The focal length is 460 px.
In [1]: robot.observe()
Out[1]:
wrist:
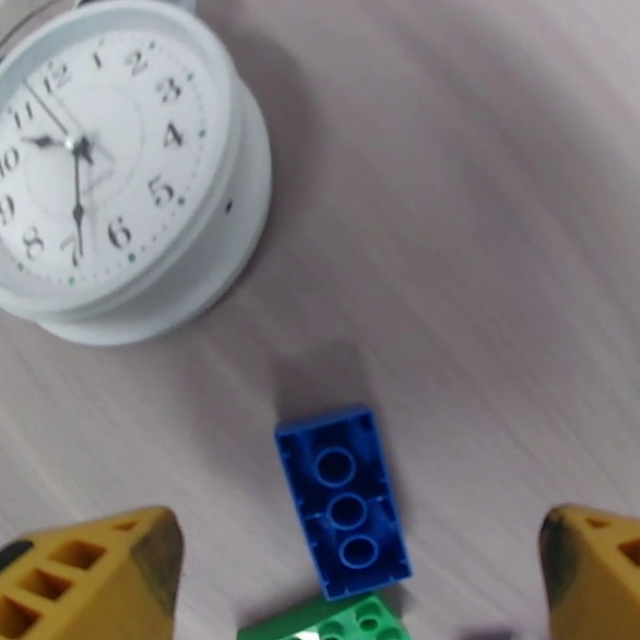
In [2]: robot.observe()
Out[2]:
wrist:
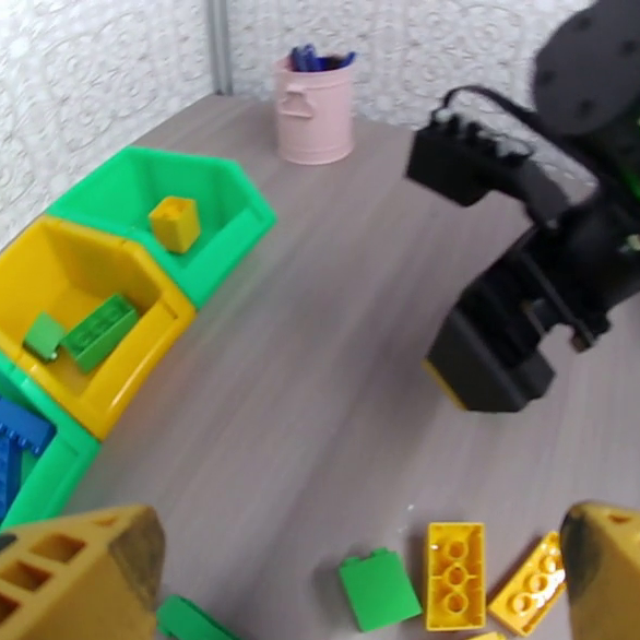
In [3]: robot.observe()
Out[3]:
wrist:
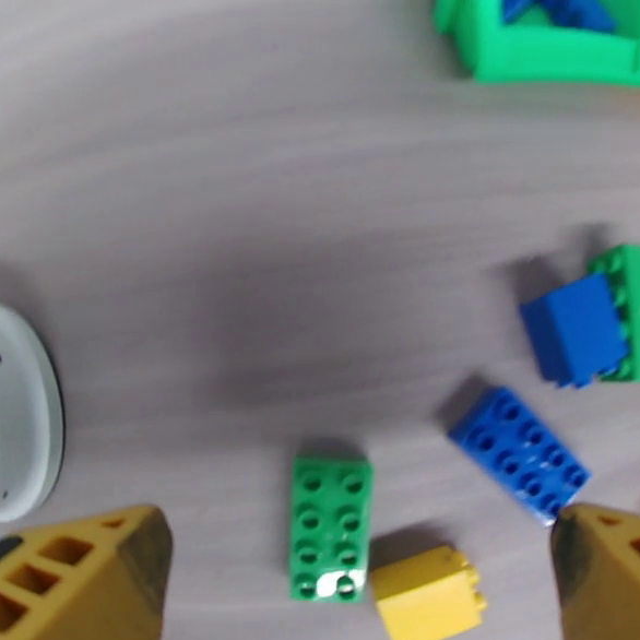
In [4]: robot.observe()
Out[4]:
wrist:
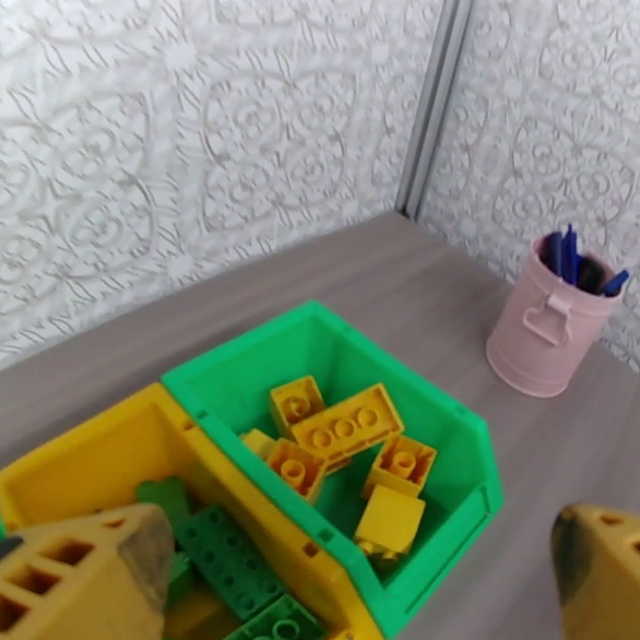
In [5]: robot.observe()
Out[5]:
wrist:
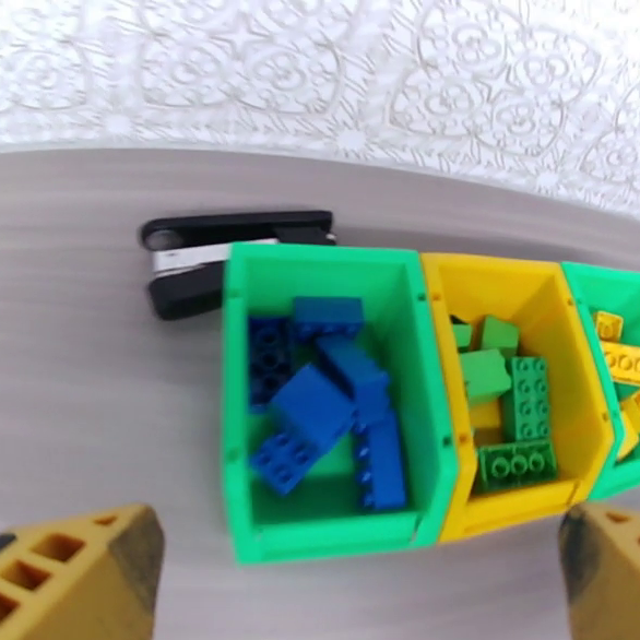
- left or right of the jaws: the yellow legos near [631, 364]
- Right.
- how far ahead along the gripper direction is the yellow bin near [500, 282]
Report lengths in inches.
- 9.4 inches.
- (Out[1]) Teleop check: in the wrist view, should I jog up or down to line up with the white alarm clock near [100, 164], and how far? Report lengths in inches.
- Up 2.9 inches.
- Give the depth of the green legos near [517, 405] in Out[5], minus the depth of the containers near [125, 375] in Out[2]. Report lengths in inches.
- 1.6 inches.
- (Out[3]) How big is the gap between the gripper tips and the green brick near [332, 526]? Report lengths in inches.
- 3.4 inches.
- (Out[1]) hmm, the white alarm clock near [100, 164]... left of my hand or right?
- Left.
